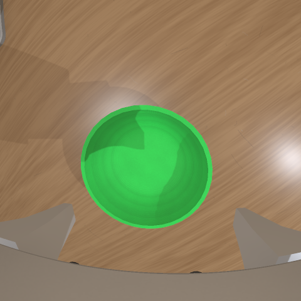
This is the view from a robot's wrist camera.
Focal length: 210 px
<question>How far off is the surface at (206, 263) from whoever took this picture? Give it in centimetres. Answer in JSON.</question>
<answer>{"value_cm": 19.8}</answer>
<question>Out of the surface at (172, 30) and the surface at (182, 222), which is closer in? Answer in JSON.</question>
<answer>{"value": "surface at (172, 30)"}</answer>
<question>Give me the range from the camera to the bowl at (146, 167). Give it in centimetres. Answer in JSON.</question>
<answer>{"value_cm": 16.8}</answer>
